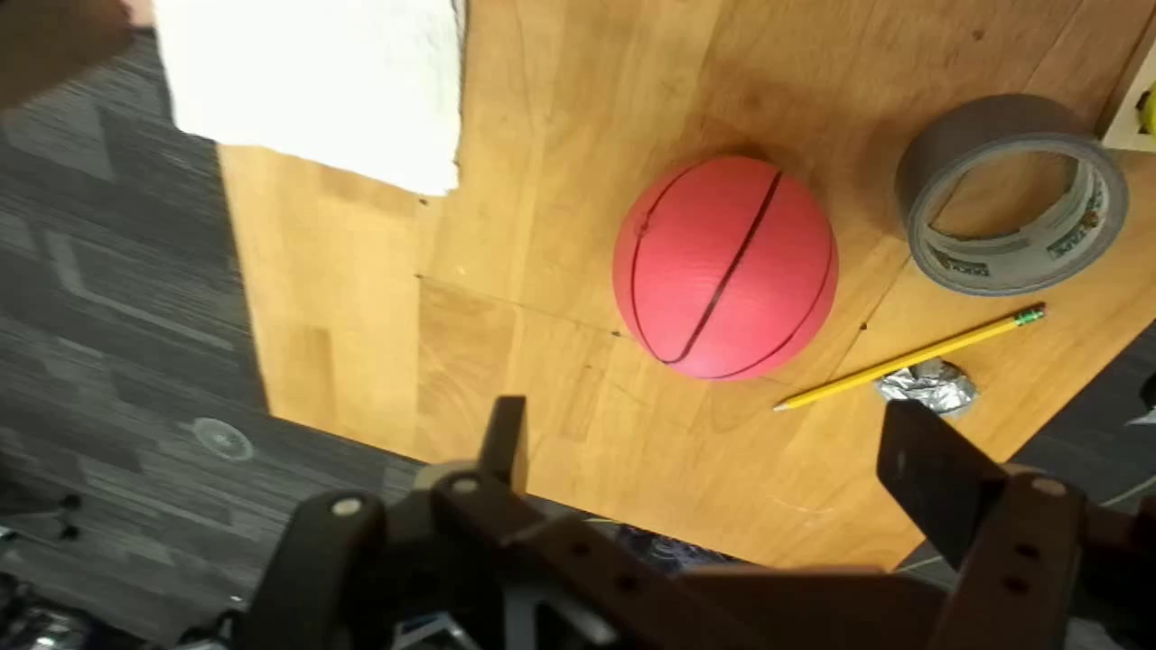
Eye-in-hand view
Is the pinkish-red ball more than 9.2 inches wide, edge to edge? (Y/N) N
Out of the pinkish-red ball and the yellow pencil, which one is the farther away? The yellow pencil
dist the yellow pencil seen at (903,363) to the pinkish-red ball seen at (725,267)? 7.5 inches
